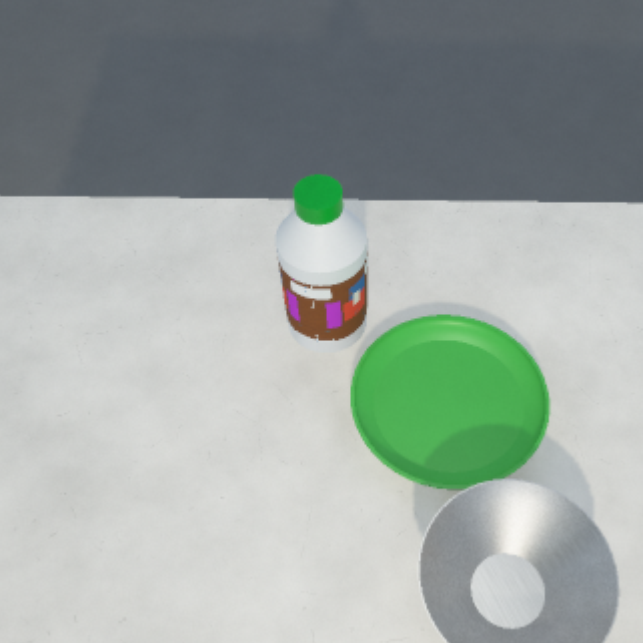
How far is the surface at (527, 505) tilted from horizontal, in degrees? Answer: 47
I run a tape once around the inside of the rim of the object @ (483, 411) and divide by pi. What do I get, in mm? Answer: 133
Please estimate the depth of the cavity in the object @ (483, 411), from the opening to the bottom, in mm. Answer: 10
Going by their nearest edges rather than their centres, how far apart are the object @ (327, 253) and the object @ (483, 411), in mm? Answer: 15
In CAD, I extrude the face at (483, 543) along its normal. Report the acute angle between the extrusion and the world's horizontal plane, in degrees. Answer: 47
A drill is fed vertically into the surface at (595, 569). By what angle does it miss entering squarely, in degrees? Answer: 48
